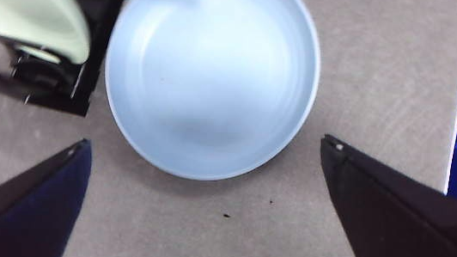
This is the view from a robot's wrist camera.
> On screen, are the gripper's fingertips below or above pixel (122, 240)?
In the photo, the gripper's fingertips are above pixel (122, 240).
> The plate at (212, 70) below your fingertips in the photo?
No.
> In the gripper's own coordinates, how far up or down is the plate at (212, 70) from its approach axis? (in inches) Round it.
Move the gripper 2 in down.
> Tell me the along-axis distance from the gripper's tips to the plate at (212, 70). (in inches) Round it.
Roughly 9 in ahead of the tips.
